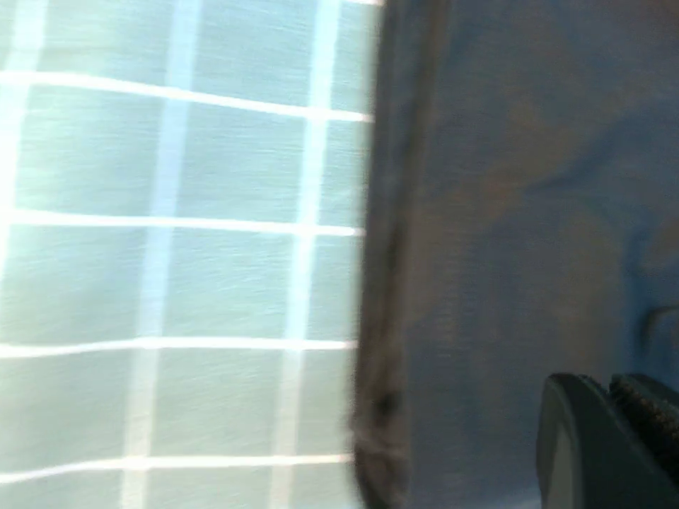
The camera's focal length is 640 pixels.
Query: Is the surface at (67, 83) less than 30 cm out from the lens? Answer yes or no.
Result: Yes
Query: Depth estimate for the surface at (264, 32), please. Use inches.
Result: 8.3
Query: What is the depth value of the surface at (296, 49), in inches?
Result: 8.3
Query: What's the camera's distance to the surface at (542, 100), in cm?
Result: 21.8
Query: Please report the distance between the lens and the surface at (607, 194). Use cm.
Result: 22.0
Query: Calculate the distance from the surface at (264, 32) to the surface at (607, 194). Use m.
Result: 0.129
